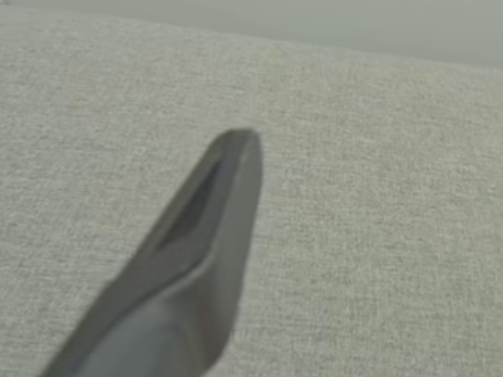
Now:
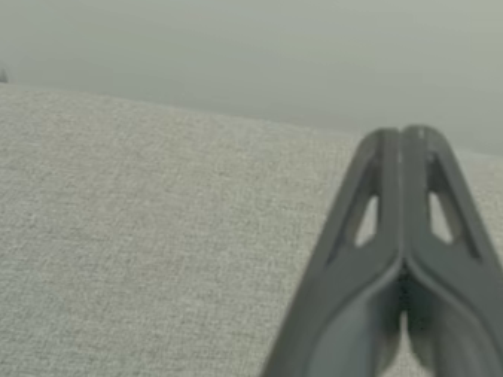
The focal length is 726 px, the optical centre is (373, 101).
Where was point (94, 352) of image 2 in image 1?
[112, 255]
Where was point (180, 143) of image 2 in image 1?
[190, 59]
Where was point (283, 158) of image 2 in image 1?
[295, 72]
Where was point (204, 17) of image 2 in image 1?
out of view
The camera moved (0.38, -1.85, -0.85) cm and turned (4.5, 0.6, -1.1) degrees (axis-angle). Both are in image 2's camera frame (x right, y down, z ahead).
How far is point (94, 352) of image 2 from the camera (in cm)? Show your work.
Match in image 1: (112, 255)
Lens distortion: small
Corrected for the turn = (112, 255) rotated by (-4.5, -0.6, 1.1) degrees = (95, 311)
Disparity in y = 311 − 352 = -41 px
Pixels from centre = 311 − 101 = 210 px
Depth = (focal length × move down − pixels from centre × move ahead) ÷ disparity = (726 × (-1.85) − 210 × (-0.85)) ÷ (-41) = (-1343.1 − (-178.5)) ÷ (-41) = -1164.6 ÷ (-41) = 28.4 cm
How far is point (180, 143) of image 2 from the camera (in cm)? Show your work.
Match in image 1: (190, 59)
Lens distortion: small
Corrected for the turn = (190, 59) rotated by (-4.5, -0.6, 1.1) degrees = (182, 112)
Disparity in y = 112 − 143 = -31 px
Pixels from centre = 112 − 101 = 11 px
Depth = (focal length × move down − pixels from centre × move ahead) ÷ disparity = (726 × (-1.85) − 11 × (-0.85)) ÷ (-31) = (-1343.1 − (-9.35)) ÷ (-31) = -1333.75 ÷ (-31) = 43.0 cm
